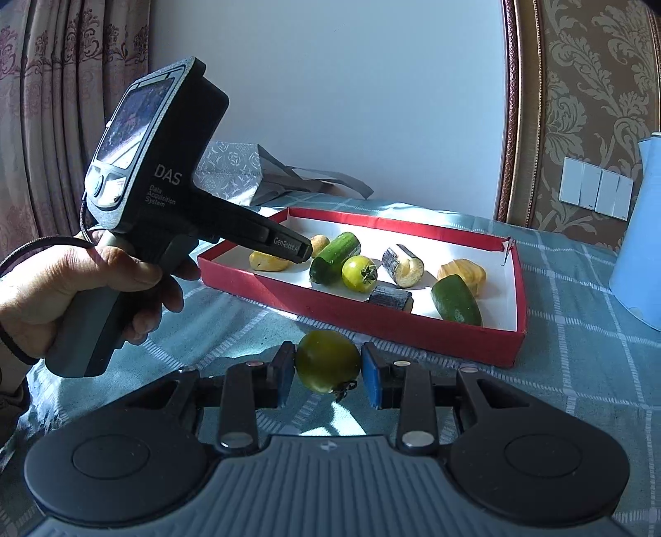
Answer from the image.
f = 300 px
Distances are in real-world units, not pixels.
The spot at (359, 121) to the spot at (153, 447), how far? 76.7 cm
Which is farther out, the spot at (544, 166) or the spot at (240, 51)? the spot at (240, 51)
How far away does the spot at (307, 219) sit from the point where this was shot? 44.3 cm
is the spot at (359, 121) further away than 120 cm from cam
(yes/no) no
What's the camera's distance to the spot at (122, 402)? 6.2 cm
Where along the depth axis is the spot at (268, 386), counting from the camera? 9.0 cm
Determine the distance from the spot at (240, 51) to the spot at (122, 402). 100.5 cm
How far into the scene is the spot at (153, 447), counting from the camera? 4.8 cm
